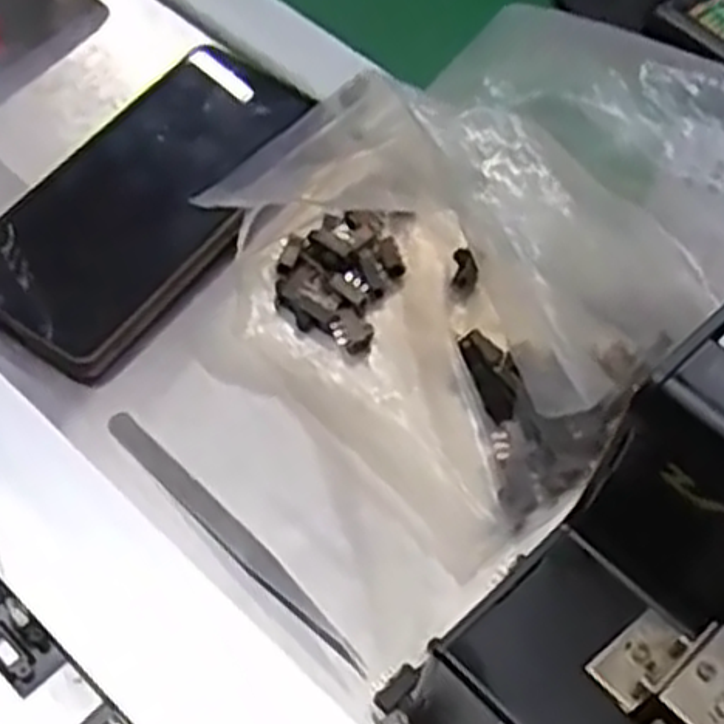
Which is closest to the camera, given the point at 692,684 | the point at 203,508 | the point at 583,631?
the point at 692,684

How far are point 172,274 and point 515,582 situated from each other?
0.655 ft

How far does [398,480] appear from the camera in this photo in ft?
1.253

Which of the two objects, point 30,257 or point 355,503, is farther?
point 30,257

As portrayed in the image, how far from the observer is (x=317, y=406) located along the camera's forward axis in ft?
1.302

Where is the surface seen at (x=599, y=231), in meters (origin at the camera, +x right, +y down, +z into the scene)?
(0.078, -0.043, 0.353)

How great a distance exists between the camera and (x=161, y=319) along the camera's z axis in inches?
16.31

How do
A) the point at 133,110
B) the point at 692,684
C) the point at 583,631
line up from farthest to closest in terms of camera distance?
the point at 133,110
the point at 583,631
the point at 692,684

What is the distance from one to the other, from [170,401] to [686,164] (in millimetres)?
209

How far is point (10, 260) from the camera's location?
41.8cm

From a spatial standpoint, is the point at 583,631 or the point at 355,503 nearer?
the point at 583,631

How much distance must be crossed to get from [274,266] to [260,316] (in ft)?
0.080

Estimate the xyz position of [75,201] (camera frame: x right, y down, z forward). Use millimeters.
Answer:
(-120, -67, 437)

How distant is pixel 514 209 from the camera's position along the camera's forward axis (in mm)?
332

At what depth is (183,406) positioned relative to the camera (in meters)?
0.395

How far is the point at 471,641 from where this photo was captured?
0.268m

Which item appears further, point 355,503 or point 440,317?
point 440,317

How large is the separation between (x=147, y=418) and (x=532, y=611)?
0.179m

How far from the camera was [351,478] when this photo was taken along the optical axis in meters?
0.381

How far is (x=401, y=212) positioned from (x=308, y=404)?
3.91 inches

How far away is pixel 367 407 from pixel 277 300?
60 millimetres

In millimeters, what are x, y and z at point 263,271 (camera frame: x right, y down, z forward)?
(-40, -37, 427)

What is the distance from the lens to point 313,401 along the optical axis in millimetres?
398
